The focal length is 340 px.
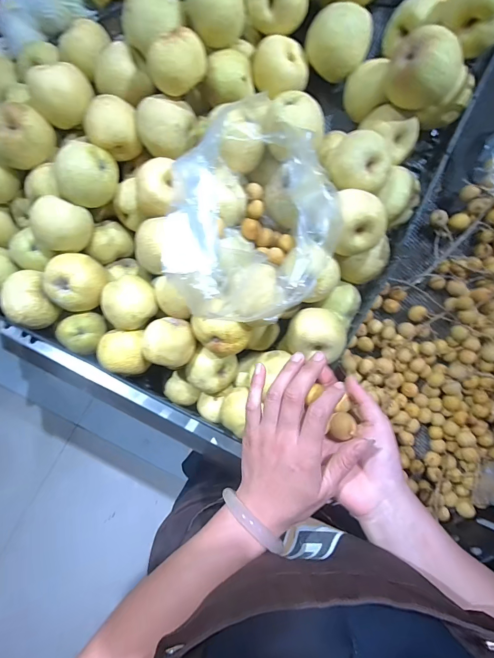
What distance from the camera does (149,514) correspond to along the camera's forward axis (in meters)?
1.273

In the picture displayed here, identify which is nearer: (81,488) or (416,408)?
(416,408)

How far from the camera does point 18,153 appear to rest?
495 millimetres

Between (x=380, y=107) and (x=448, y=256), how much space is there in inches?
9.58

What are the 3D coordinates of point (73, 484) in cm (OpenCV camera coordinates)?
(-69.9, 62.4, 135.4)

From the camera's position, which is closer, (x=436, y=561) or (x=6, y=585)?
(x=436, y=561)

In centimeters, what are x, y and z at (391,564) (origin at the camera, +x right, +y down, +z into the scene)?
(11.8, 19.2, 27.5)

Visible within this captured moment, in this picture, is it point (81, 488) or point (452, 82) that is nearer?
point (452, 82)

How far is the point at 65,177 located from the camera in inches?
18.83

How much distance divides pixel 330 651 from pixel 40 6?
0.935 meters

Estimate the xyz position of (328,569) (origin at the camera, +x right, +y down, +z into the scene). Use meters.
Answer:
(0.061, 0.182, 0.255)

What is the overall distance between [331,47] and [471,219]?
32.3 centimetres

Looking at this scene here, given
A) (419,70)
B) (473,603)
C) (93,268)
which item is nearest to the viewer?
(473,603)

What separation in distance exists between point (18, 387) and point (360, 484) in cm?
151.8

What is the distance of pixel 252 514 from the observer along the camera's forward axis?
1.000 feet

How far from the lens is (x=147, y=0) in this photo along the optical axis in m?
0.454

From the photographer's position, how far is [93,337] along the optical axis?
1.709 feet

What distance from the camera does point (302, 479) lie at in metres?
0.289

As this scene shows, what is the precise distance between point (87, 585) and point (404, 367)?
1427 mm

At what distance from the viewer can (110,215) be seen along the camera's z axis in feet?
1.918

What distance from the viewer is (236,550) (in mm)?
298

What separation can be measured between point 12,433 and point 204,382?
1304mm

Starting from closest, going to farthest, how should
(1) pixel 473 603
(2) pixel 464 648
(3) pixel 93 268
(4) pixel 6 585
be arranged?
(2) pixel 464 648
(1) pixel 473 603
(3) pixel 93 268
(4) pixel 6 585
